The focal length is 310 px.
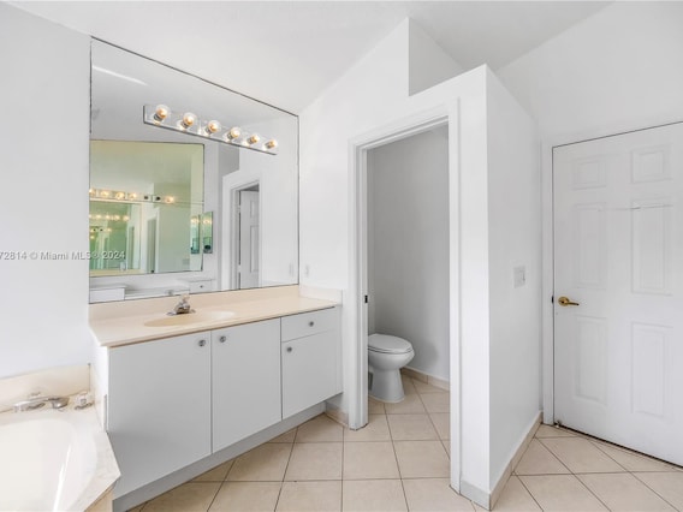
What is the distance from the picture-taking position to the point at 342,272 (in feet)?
7.19

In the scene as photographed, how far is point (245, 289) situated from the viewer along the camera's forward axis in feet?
7.81

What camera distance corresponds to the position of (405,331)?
3085mm

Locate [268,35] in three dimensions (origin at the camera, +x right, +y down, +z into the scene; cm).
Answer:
(-42, -130, 185)

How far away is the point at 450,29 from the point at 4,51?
239 cm

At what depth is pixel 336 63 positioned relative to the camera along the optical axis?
2.11 metres

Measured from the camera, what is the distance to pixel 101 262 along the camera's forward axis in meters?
1.81

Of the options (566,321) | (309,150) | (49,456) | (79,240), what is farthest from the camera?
(309,150)

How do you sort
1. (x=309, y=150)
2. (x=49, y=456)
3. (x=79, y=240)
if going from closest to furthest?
1. (x=49, y=456)
2. (x=79, y=240)
3. (x=309, y=150)

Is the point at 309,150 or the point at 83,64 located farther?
the point at 309,150

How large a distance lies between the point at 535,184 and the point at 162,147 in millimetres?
2513

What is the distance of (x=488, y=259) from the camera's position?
4.78 ft

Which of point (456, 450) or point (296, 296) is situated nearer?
point (456, 450)

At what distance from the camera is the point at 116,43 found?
5.99ft

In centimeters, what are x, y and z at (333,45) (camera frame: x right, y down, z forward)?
(-4, -133, 196)

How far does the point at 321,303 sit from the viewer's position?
7.27 ft

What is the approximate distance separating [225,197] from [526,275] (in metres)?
2.14

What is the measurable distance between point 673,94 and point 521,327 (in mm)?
1543

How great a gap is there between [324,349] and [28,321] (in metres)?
1.55

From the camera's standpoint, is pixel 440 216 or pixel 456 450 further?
pixel 440 216

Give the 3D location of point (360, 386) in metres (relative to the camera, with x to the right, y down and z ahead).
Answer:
(0.13, 0.90, 2.14)

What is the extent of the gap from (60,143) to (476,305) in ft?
7.47

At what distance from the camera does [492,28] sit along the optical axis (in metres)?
1.97
